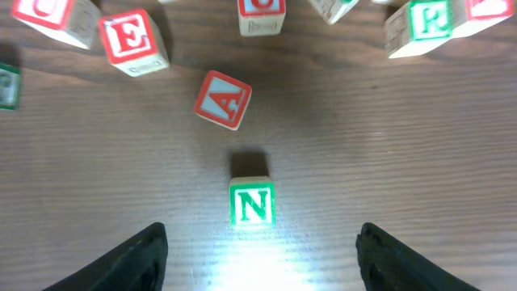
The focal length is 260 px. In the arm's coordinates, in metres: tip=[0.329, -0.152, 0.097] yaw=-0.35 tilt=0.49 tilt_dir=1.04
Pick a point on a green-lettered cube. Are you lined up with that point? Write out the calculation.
Green-lettered cube: at (10, 72)
Where the gripper would land: (248, 200)
Error right in the image ~ -0.162 m
Error up in the image ~ 0.083 m
Image right, in the arm's axes = (cos(yaw), sin(yaw)) = (cos(-0.35), sin(-0.35)) = (0.939, -0.343)
Image up, in the arm's axes = (-sin(yaw), cos(yaw)) = (0.343, 0.939)
Move = error right * image right + error up * image up = -0.162 * (0.939, -0.343) + 0.083 * (0.343, 0.939) = (-0.124, 0.134) m
New position = tip + move = (0.329, -0.152) + (-0.124, 0.134) = (0.205, -0.018) m
Length of the move = sqrt((-0.124)**2 + 0.134**2) = 0.183 m
Lined up (within 0.02 m)? 0.183 >= 0.02, so no
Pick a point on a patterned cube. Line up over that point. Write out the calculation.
Patterned cube: at (252, 189)
Where the gripper would land: (248, 200)
Error right in the image ~ 0.003 m
Error up in the image ~ 0.006 m
Image right, in the arm's axes = (cos(yaw), sin(yaw)) = (cos(-0.35), sin(-0.35)) = (0.939, -0.343)
Image up, in the arm's axes = (-sin(yaw), cos(yaw)) = (0.343, 0.939)
Move = error right * image right + error up * image up = 0.003 * (0.939, -0.343) + 0.006 * (0.343, 0.939) = (0.005, 0.005) m
New position = tip + move = (0.329, -0.152) + (0.005, 0.005) = (0.334, -0.147) m
Length of the move = sqrt(0.005**2 + 0.005**2) = 0.007 m
Lined up to begin with (within 0.02 m)? 0.007 < 0.02, so yes
